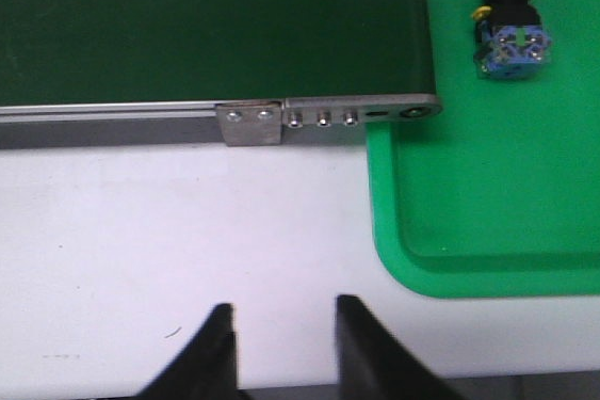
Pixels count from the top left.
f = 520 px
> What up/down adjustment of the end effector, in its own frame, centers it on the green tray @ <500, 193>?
down by 1.6 in
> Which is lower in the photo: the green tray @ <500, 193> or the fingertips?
the fingertips
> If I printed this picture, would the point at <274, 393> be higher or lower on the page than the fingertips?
lower
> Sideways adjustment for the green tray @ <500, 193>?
right by 5.1 in
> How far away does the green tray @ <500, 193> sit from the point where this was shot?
~12.7 in
